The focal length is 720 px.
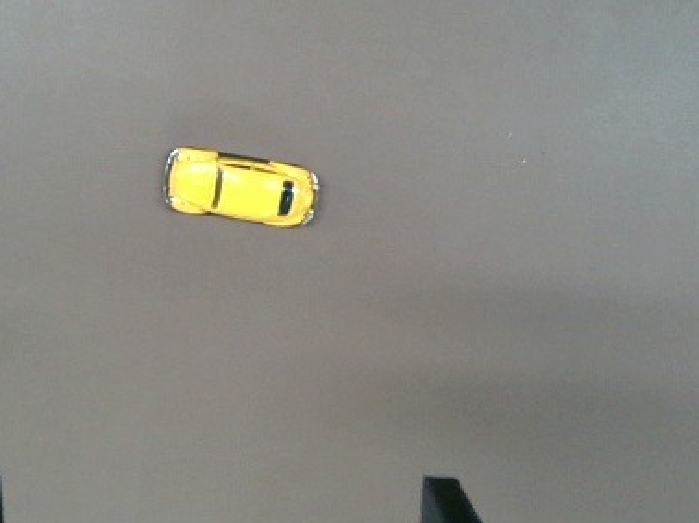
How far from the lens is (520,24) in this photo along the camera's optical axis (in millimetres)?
528

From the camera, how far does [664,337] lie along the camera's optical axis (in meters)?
0.585

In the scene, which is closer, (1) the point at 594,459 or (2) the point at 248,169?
(2) the point at 248,169

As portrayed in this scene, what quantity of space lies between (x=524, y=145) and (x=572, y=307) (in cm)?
13.1

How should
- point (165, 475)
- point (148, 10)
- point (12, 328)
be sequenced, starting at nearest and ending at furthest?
point (148, 10), point (12, 328), point (165, 475)

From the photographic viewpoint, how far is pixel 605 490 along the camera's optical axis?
60.5 centimetres

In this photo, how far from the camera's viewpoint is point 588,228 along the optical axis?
22.16 inches

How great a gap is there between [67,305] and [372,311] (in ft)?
0.775

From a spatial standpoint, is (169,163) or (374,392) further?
(374,392)

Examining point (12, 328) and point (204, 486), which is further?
point (204, 486)

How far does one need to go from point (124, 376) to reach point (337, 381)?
16.7 cm

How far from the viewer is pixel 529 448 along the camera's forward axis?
593 millimetres

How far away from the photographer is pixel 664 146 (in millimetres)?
556

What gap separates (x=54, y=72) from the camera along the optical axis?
50.0cm

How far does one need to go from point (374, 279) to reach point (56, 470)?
0.299m

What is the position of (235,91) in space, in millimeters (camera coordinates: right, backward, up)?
(-84, -517, 125)

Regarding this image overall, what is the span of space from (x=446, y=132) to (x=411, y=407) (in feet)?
0.707

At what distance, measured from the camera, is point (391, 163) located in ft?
1.769

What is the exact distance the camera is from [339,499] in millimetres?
588

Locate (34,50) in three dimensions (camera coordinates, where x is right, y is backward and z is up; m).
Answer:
(-0.231, -0.495, 0.155)

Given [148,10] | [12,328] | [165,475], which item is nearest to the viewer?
[148,10]

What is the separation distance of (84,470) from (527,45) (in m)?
0.475

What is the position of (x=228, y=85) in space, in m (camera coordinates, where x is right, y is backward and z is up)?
(-0.090, -0.516, 0.129)
